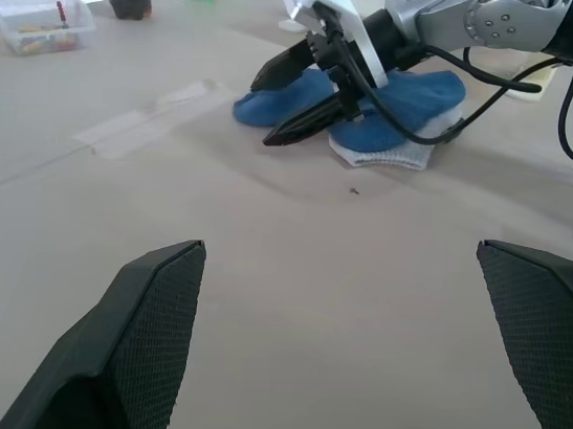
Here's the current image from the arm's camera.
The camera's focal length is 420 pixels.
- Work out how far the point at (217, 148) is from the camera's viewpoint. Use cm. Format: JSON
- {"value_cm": 35.8}
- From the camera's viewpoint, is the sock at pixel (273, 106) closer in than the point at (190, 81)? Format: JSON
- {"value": true}
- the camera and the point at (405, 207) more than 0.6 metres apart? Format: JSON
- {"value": false}
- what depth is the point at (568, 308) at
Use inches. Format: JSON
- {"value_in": 2.6}
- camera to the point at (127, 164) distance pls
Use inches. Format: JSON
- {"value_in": 13.1}
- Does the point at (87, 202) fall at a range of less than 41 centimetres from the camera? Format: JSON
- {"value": true}
